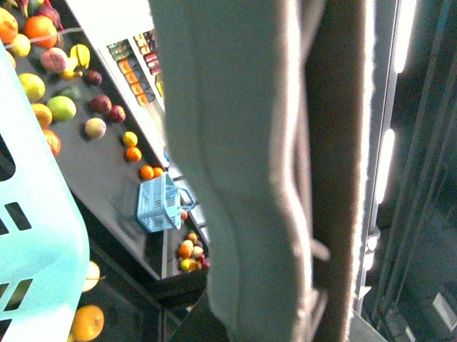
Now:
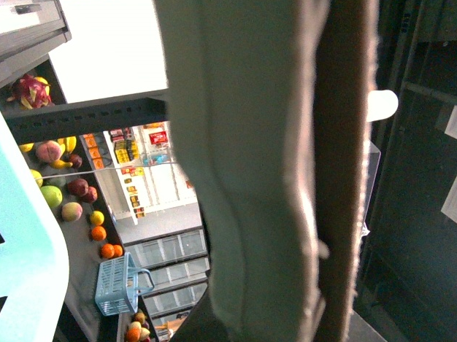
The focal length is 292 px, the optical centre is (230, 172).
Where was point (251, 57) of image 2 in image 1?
moved
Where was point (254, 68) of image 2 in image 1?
moved
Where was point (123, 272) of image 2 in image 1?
[161, 190]
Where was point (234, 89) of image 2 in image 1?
moved
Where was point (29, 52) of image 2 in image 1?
out of view
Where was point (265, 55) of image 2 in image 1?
moved
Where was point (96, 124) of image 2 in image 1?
out of view
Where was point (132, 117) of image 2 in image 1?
out of view
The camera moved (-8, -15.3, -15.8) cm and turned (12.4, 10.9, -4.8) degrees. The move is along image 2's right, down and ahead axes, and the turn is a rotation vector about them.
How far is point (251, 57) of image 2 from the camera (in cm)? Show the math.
Same point in image 1: it moved, so can't triangulate
Estimated depth ≈ 5.2 cm
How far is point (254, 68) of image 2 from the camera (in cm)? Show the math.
Same point in image 1: it moved, so can't triangulate
Estimated depth ≈ 5.2 cm
